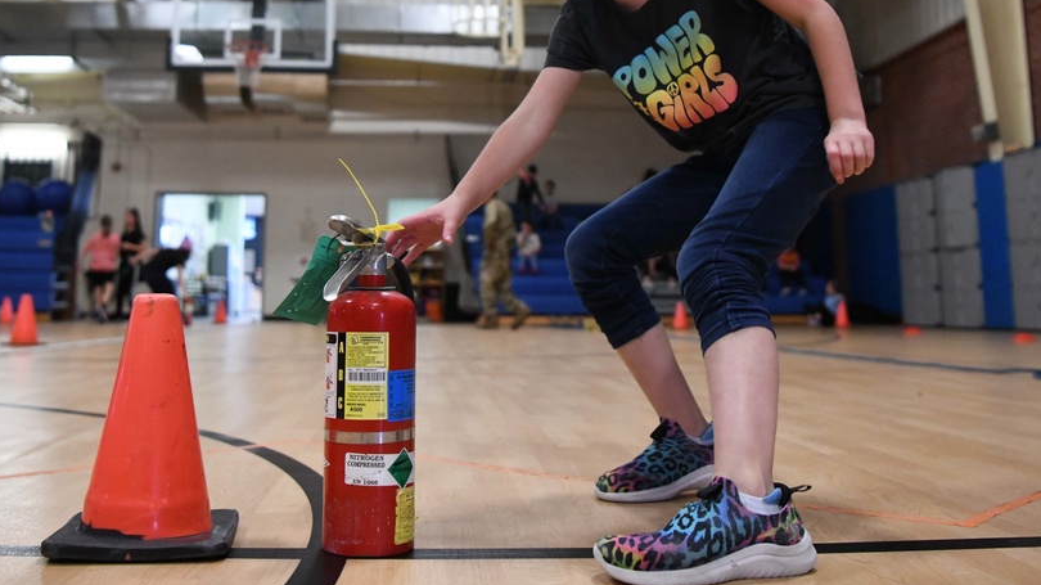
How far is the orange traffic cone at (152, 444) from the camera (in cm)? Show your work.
Edges: (171, 294), (68, 563)
Physical span ≈ 42.1 cm
Span in pixels = sqrt((171 - 68)^2 + (563 - 294)^2) = 288 px
Focal length ≈ 850 px
Distance from the camera = focal length * physical span / span in pixels = 850 * 42.1 / 288 = 124.3 cm
